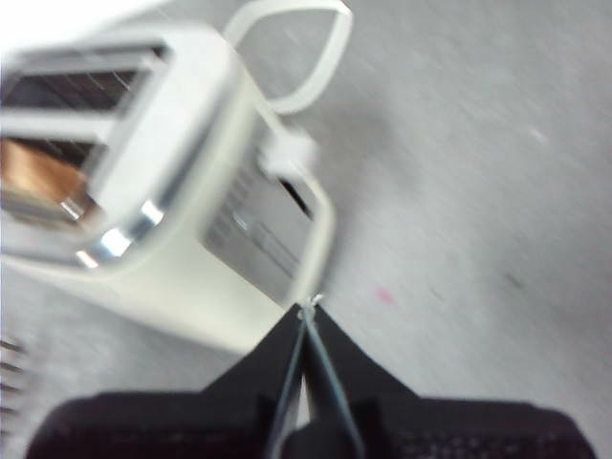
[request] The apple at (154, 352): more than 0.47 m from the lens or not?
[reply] No apple in view, so I can't say.
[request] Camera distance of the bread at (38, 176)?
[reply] 0.209 m.
